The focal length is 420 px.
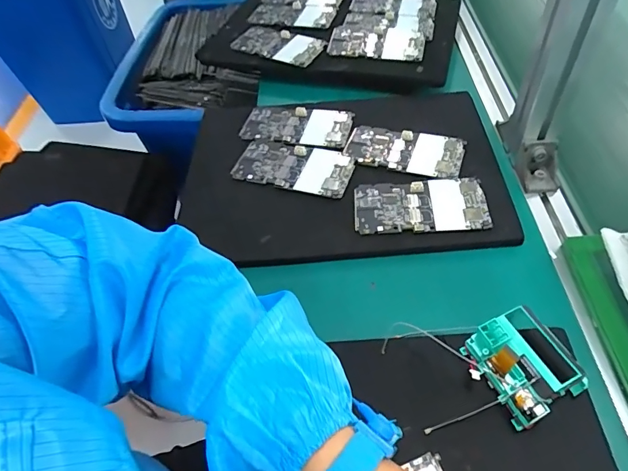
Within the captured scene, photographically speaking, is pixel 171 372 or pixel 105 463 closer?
pixel 105 463

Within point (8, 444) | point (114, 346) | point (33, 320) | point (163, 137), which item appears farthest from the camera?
point (163, 137)

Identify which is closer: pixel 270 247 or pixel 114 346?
pixel 114 346

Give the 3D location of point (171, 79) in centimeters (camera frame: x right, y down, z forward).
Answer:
(-26.8, -29.6, 82.9)

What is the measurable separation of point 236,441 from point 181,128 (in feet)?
1.98

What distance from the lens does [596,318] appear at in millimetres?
338

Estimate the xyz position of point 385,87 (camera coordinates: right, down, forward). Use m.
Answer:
(0.098, -0.200, 0.566)

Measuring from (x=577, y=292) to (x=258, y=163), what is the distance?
0.35 meters

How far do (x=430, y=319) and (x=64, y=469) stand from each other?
285mm

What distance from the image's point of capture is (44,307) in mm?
242

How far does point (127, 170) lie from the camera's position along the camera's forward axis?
2.675ft

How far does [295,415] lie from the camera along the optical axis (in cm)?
24.3

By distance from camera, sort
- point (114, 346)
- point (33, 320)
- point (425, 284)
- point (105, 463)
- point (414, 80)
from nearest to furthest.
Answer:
point (105, 463), point (33, 320), point (114, 346), point (425, 284), point (414, 80)

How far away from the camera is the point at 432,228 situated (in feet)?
1.33

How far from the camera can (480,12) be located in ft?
7.81

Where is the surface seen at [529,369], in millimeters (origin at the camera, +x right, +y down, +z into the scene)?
(151, 94, 284)

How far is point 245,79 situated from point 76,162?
13.50 inches

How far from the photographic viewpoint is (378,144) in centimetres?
48.6

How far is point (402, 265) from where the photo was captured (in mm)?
400

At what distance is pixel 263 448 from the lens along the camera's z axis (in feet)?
0.79

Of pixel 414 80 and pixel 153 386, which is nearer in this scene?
pixel 153 386

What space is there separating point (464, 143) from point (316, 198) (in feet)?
0.59

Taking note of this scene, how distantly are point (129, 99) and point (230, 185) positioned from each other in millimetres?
408
